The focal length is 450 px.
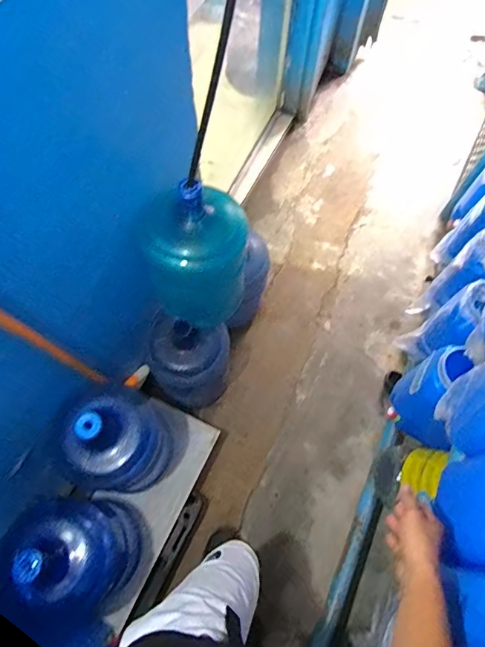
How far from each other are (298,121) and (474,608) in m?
1.94

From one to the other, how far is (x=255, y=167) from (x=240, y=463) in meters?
1.21

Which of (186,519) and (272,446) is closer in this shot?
(186,519)

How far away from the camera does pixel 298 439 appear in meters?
1.53

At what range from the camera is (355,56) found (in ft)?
7.03

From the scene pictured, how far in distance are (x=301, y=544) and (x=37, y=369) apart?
0.96 meters

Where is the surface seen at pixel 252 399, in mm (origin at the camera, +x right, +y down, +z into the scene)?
(37, 265, 1601)

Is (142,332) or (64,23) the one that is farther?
(142,332)

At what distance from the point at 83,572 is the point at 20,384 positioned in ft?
1.39

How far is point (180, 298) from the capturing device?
1198 mm

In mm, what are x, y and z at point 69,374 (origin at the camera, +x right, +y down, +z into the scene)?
(-399, 116, 1062)

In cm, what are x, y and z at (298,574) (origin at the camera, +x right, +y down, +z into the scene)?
(16.8, 75.0, 137.9)

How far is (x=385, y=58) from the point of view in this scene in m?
2.21

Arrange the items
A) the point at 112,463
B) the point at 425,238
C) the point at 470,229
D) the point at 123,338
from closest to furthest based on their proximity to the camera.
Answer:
1. the point at 112,463
2. the point at 123,338
3. the point at 470,229
4. the point at 425,238

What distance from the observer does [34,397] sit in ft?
3.30

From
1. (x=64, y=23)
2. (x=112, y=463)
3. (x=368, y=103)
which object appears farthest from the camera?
(x=368, y=103)

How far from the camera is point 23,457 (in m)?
1.06

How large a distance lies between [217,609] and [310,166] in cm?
174.7

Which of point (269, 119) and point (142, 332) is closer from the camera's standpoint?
point (142, 332)

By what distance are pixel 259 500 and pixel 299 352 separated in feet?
1.75

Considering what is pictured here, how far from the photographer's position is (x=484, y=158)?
1530 millimetres

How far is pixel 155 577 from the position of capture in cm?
130.3

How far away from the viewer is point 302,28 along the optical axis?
1692 millimetres
